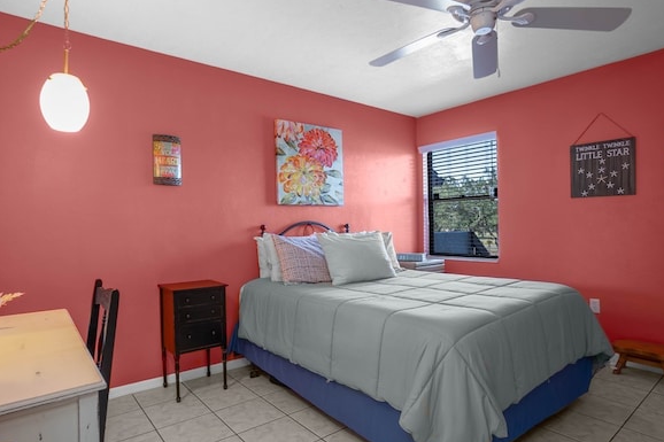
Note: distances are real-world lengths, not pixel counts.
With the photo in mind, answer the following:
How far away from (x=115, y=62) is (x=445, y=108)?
3303 millimetres

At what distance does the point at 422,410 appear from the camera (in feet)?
5.46

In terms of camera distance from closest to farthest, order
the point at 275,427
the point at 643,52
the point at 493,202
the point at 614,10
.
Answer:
the point at 614,10, the point at 275,427, the point at 643,52, the point at 493,202

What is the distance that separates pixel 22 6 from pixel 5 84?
1.54ft

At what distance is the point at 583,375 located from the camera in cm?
251

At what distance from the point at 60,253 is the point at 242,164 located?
1474mm

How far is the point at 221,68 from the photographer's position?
328 cm

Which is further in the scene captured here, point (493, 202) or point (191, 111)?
point (493, 202)

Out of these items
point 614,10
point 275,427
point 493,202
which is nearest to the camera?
point 614,10

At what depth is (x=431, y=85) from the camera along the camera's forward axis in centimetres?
376

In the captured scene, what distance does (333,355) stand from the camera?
2.20 meters

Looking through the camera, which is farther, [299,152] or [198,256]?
[299,152]

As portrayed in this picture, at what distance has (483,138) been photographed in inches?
168

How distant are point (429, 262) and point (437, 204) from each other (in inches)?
39.7

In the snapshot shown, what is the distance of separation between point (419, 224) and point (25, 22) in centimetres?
408

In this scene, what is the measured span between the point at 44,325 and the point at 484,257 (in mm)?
3911

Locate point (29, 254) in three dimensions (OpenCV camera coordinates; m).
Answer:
(-1.88, 0.21, 2.46)

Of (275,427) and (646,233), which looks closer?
(275,427)

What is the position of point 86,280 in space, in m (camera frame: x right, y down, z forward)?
(-1.64, 0.40, 2.66)

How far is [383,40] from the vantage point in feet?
9.25

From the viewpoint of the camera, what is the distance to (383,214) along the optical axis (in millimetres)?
4542

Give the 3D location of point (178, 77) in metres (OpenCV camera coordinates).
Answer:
(-1.19, -1.11, 3.07)

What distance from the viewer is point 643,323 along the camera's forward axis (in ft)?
10.4
